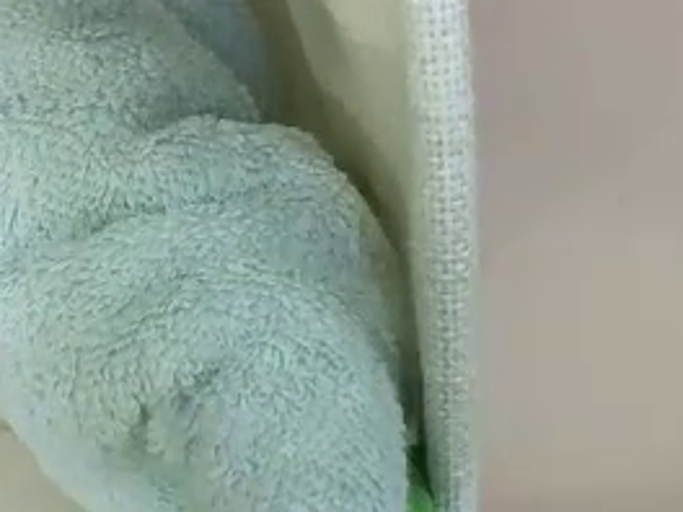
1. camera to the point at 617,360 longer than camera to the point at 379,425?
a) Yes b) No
a
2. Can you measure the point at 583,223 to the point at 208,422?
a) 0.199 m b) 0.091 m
a
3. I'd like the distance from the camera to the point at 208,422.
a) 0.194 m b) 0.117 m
b
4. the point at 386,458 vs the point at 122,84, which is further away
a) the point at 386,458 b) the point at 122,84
b
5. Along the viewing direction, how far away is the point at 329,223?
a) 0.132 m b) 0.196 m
a
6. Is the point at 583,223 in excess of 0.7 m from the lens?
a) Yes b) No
b
